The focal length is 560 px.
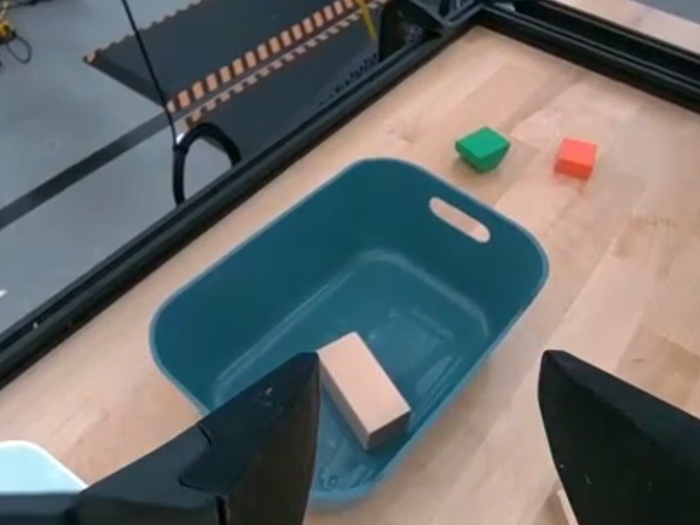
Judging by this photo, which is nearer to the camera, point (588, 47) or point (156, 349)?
point (156, 349)

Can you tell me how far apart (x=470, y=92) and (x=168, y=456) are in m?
0.555

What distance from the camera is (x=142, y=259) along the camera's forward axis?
40.3 centimetres

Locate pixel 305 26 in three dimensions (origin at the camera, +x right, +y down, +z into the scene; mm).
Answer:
(-177, -956, 2329)

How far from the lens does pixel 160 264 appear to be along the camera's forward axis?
41.7cm

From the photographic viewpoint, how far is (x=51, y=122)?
2000mm

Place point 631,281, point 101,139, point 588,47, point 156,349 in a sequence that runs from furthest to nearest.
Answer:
point 101,139 > point 588,47 > point 631,281 > point 156,349

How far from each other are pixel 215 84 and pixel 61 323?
1.864 meters

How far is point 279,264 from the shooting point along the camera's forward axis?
0.358 metres

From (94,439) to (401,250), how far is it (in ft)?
0.770

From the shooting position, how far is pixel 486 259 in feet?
1.199

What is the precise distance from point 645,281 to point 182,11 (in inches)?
96.62

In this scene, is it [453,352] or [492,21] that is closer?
[453,352]

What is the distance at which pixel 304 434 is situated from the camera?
89 millimetres

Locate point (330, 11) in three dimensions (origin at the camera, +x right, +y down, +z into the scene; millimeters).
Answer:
(-81, -1060, 2419)

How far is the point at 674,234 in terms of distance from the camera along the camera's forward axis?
44.6cm

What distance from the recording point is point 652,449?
6.6 cm
